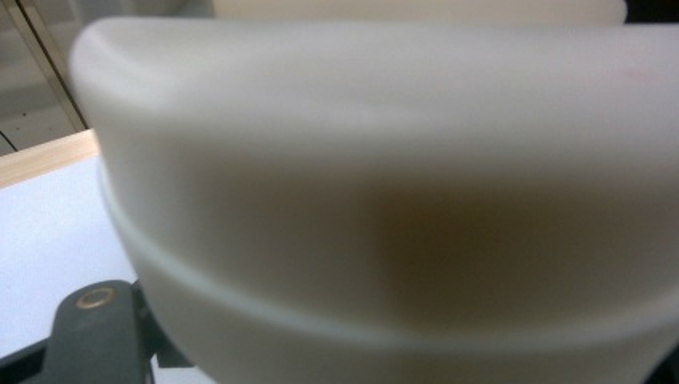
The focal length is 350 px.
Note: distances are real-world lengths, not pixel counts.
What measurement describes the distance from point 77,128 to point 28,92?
0.538ft

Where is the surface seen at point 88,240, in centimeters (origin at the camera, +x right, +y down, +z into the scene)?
(-12.7, 2.4, 17.4)

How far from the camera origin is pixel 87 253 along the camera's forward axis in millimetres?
168

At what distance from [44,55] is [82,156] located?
106.0cm

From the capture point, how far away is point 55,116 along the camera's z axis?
1.096m

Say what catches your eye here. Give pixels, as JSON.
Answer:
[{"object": "brass pin", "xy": [95, 300]}]

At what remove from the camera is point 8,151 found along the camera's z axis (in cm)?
100.8

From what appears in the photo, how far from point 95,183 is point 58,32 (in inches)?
45.67

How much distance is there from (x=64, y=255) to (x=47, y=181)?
79 millimetres

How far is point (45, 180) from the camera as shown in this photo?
21.8 centimetres

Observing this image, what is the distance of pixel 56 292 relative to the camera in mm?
151

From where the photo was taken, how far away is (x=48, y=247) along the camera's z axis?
172mm

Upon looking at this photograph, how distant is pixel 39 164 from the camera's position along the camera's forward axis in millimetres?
273

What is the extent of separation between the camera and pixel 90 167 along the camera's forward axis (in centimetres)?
22.7

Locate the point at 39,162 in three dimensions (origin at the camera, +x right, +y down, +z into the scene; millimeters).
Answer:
(-239, -24, 274)
